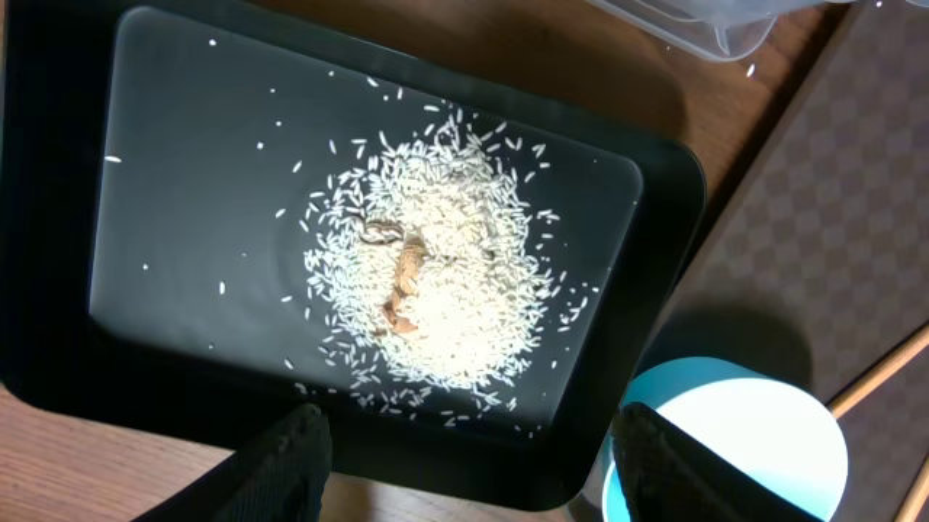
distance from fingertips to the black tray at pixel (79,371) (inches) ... 9.0
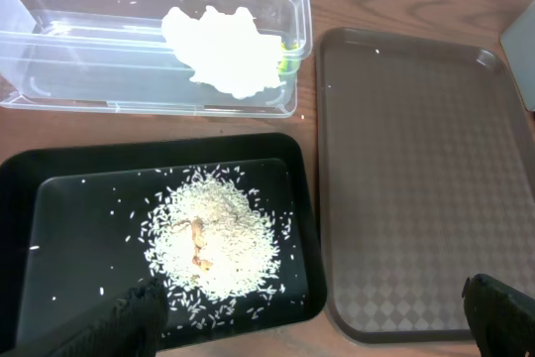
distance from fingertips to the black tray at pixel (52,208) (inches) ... 12.9
